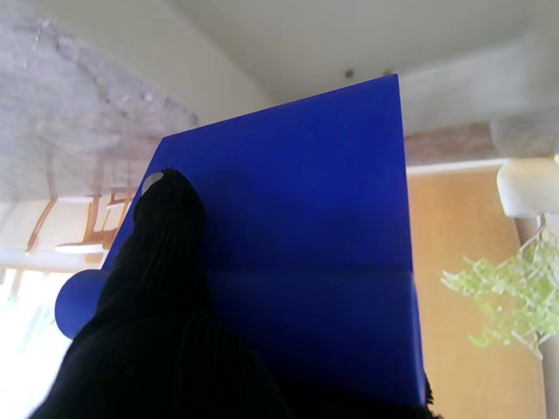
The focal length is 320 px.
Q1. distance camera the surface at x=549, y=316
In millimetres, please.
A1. 344 mm

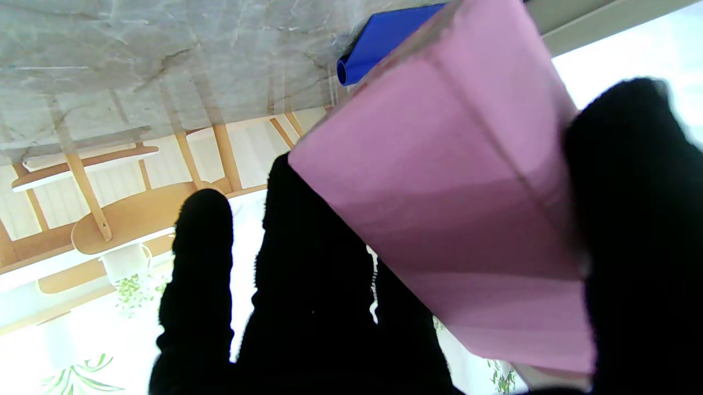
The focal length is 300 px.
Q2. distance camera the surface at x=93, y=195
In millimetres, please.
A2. 366 mm

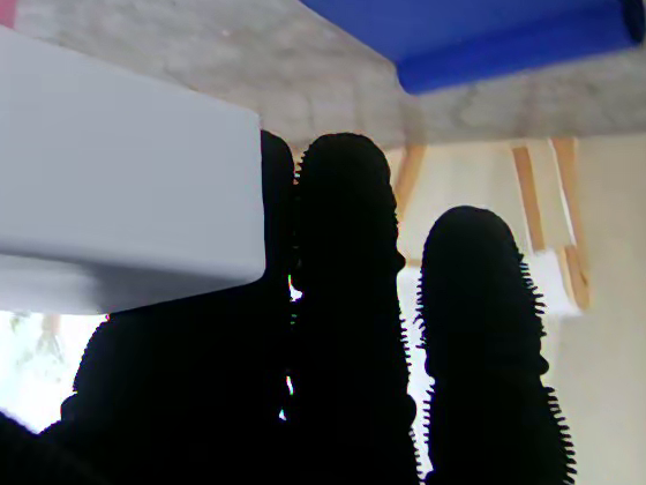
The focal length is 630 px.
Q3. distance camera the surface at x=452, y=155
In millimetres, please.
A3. 570 mm

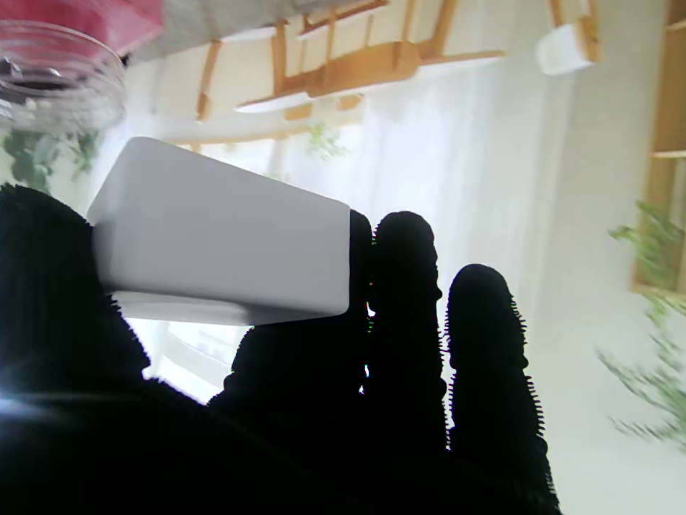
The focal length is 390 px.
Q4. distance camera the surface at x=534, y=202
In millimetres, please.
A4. 391 mm

